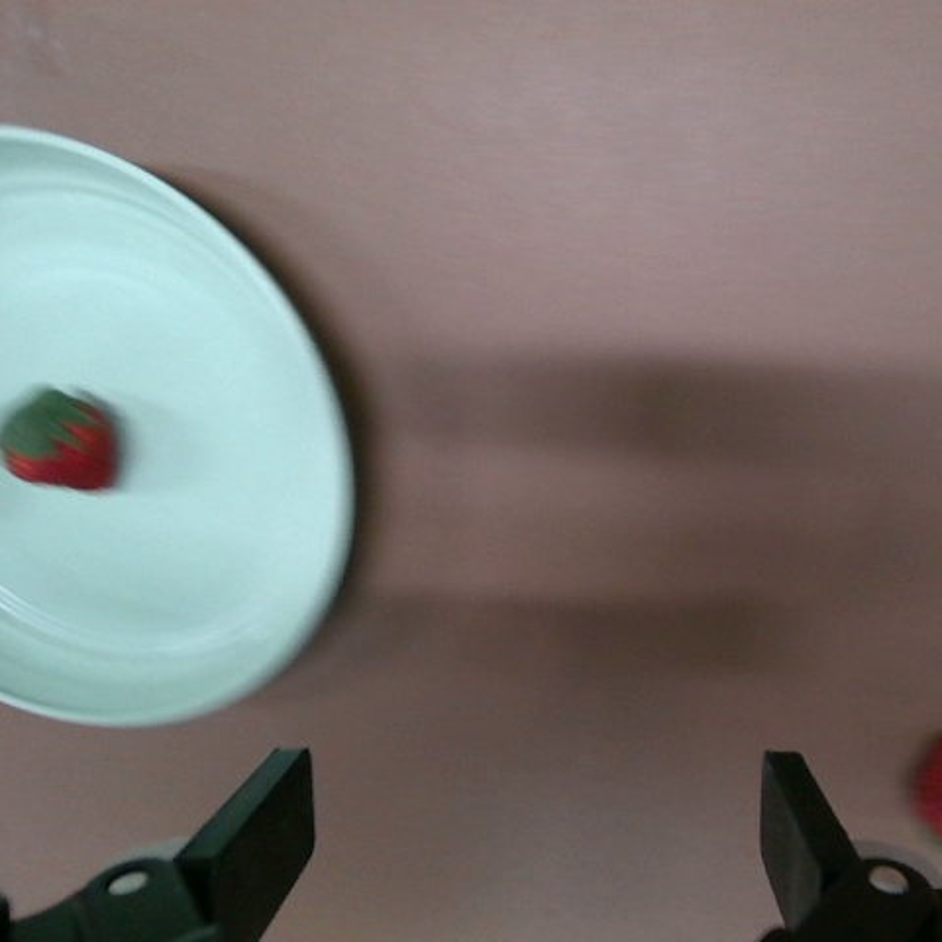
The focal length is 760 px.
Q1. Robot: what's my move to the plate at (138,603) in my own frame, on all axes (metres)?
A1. left 0.157 meters / up 0.006 meters / forward 0.118 meters

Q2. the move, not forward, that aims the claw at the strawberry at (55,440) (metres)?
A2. left 0.160 meters / up 0.068 meters

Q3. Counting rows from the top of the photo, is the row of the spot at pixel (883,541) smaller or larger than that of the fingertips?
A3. smaller

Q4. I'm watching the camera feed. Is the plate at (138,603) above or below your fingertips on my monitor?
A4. above

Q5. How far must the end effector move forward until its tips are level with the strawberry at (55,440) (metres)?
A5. 0.083 meters

